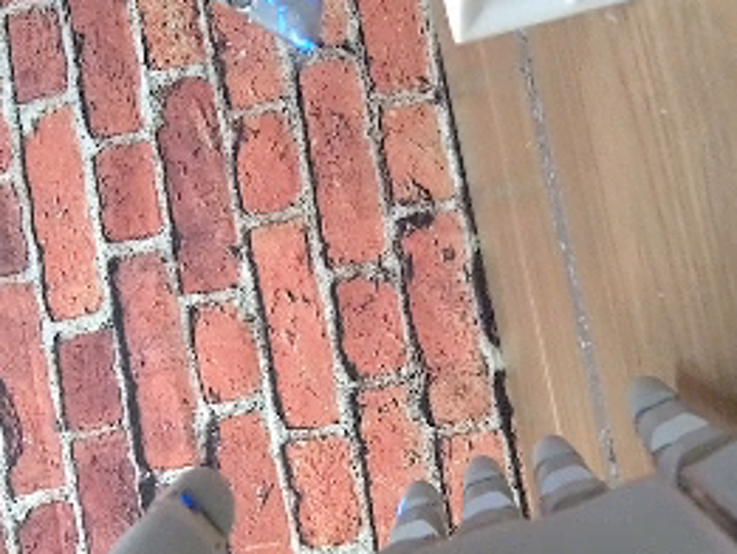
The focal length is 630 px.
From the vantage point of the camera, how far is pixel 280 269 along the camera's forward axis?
591 millimetres

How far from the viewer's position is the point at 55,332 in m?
0.60

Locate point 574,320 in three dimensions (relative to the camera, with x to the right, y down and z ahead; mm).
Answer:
(102, 21, 307)

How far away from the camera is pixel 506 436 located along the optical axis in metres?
0.55

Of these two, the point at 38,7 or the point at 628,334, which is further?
the point at 38,7

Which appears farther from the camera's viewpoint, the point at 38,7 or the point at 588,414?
the point at 38,7

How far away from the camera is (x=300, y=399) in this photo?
1.878 feet

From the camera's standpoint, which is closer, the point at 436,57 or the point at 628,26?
the point at 628,26

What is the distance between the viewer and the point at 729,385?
167 millimetres

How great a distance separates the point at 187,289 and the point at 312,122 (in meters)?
0.18

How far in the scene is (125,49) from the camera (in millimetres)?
637

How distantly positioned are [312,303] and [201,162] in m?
0.16

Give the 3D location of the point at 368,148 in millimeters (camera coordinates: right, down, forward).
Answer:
(1, -106, 599)

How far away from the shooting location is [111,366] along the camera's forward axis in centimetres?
59.4

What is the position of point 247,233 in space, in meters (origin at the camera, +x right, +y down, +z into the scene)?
(-0.112, -0.034, 0.600)

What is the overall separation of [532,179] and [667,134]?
0.16 meters

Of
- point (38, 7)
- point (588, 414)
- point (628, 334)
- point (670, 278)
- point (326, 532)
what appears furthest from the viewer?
point (38, 7)

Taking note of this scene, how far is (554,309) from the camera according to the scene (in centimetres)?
34.4

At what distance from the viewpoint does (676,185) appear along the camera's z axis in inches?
7.19

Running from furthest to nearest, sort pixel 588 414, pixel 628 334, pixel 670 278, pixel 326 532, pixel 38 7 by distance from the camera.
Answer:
pixel 38 7 > pixel 326 532 > pixel 588 414 > pixel 628 334 > pixel 670 278

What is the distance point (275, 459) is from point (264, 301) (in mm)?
135

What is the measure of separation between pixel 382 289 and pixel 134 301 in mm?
234

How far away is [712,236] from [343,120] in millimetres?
470
